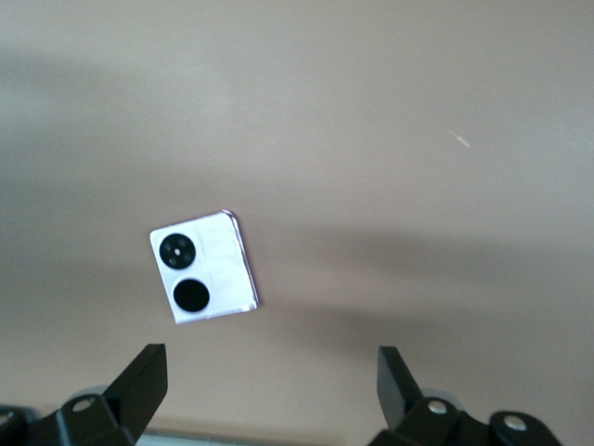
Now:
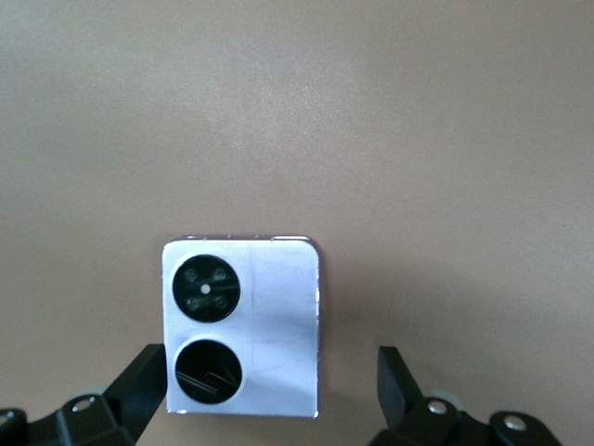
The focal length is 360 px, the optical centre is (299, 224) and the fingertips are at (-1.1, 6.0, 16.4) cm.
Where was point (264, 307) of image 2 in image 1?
[211, 254]
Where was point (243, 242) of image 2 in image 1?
[190, 221]
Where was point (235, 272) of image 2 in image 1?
[190, 239]
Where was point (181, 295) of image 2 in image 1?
[165, 258]
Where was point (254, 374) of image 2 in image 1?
[215, 290]
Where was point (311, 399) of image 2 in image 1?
[250, 297]
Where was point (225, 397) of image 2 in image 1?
[204, 306]
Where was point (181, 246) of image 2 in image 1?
[159, 232]
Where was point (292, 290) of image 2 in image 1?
[223, 241]
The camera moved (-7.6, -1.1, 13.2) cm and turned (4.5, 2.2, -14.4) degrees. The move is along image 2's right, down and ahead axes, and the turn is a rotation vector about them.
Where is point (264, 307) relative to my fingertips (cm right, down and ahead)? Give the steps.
In image 1: (211, 254)
Lens distortion: small
Without the rotation = (211, 254) rotated by (-4.5, -2.2, 14.4) degrees = (187, 258)
Shift in x = 187 − 264 = -77 px
Pixels from centre = 187 − 299 = -112 px
Depth = (focal length × move right − pixels from centre × move ahead) ÷ shift = (360 × (-7.6) − (-112) × 13.2) ÷ (-77) = (-2736 − (-1478.4)) ÷ (-77) = -1257.6 ÷ (-77) = 16.3 cm
Right of the camera = (x − centre x) × depth ÷ focal length = (264 − 299) × 16.3 ÷ 360 = -1.6 cm
Down from the camera = (y − centre y) × depth ÷ focal length = (307 − 224) × 16.3 ÷ 360 = 3.8 cm
From the fingertips = (right, down, depth) − fingertips = (-1.6, 3.8, 16.3) − (-1.1, 6.0, 16.4) = (-0.5, -2.2, -0.1) cm
Would closing now pinch that exact spot? no
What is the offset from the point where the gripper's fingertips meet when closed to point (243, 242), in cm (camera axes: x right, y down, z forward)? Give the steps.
In image 1: (190, 221)
Lens distortion: small
Without the rotation = (190, 221) rotated by (-4.5, -2.2, 14.4) degrees = (176, 220)
Shift in x = 176 − 243 = -67 px
Pixels from centre = 176 − 299 = -123 px
Depth = (focal length × move right − pixels from centre × move ahead) ÷ shift = (360 × (-7.6) − (-123) × 13.2) ÷ (-67) = (-2736 − (-1623.6)) ÷ (-67) = -1112.4 ÷ (-67) = 16.6 cm
Right of the camera = (x − centre x) × depth ÷ focal length = (243 − 299) × 16.6 ÷ 360 = -2.6 cm
Down from the camera = (y − centre y) × depth ÷ focal length = (242 − 224) × 16.6 ÷ 360 = 0.8 cm
From the fingertips = (right, down, depth) − fingertips = (-2.6, 0.8, 16.6) − (-1.1, 6.0, 16.4) = (-1.5, -5.2, 0.2) cm
Would closing now pinch that exact spot? no
